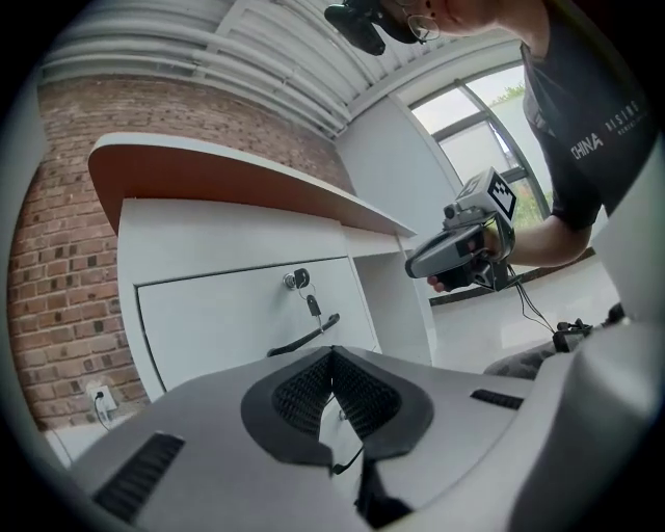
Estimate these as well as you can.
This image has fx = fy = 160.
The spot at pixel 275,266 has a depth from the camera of 18.3 cm.
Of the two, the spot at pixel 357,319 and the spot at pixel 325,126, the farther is the spot at pixel 325,126.
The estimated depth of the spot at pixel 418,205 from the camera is 156.7 cm.
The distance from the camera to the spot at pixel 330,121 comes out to 157.1 cm.
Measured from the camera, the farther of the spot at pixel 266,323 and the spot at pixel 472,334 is the spot at pixel 472,334.
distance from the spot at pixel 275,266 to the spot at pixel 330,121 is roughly 232.3 cm
